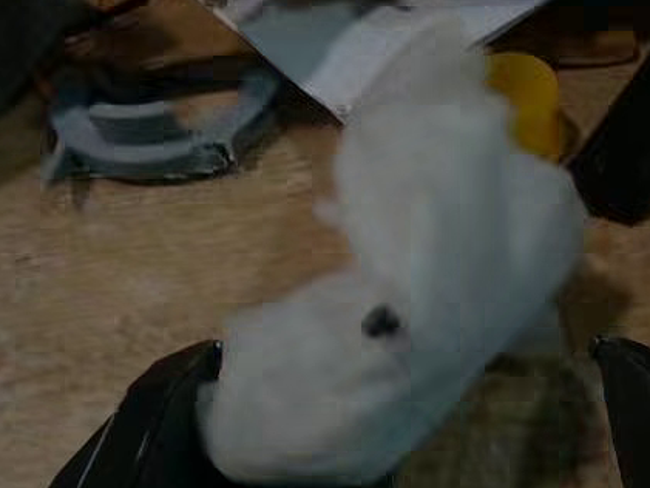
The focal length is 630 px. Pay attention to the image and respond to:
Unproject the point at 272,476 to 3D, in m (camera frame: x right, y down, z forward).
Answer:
(-0.007, 0.032, 0.086)

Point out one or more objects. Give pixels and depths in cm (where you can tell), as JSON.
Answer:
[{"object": "yellow scrap", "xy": [531, 101]}, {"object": "crumpled white wad", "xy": [399, 315], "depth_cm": 7.9}]

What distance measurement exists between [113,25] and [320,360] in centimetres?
16.0

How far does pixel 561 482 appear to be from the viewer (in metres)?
0.112

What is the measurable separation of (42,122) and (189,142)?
0.057 m

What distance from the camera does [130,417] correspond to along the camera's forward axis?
0.081 metres

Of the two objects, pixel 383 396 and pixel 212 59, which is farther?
pixel 212 59

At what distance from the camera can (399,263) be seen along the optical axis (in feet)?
0.272

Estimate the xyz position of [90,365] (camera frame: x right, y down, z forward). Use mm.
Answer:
(-50, 26, 136)

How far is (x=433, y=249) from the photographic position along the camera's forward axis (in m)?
0.082

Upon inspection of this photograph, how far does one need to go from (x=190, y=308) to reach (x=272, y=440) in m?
0.064

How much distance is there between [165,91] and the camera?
0.595ft

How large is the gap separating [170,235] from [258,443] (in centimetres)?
8.3

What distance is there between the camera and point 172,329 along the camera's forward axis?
139 millimetres

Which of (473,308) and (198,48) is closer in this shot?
(473,308)

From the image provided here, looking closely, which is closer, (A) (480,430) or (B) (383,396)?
(B) (383,396)

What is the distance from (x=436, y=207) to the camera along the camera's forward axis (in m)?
0.086

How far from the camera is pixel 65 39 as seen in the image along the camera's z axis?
0.657 feet
